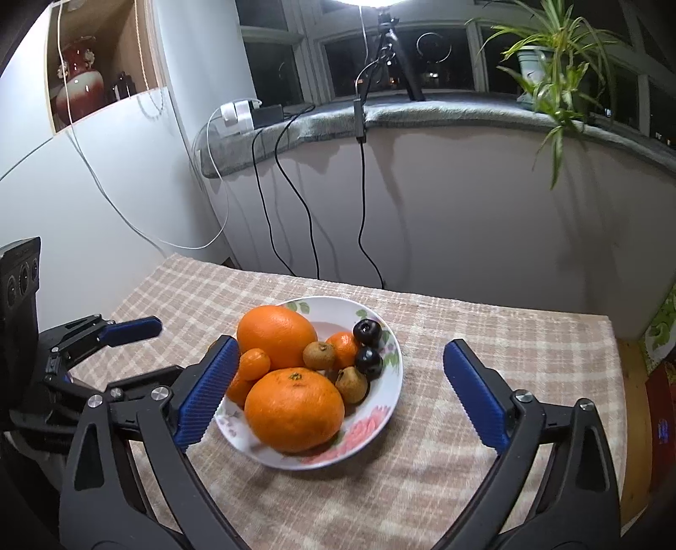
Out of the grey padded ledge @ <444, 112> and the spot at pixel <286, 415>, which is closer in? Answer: The spot at pixel <286, 415>
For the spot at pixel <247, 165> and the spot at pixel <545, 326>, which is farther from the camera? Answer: The spot at pixel <247, 165>
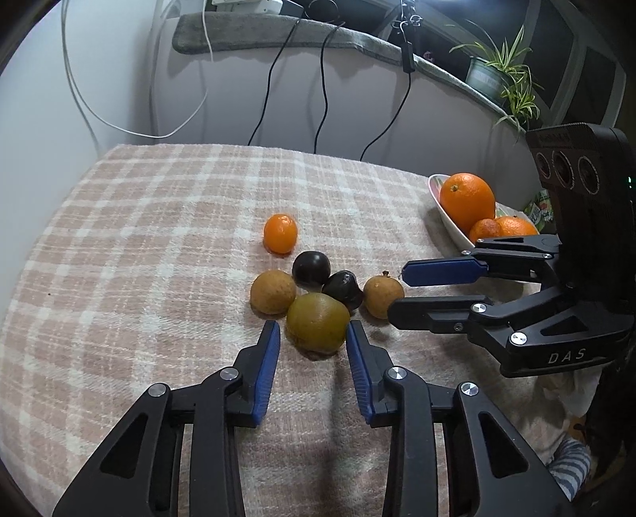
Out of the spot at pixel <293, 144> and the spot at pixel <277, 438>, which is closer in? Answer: The spot at pixel <277, 438>
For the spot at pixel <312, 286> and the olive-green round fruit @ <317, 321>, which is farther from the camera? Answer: The spot at pixel <312, 286>
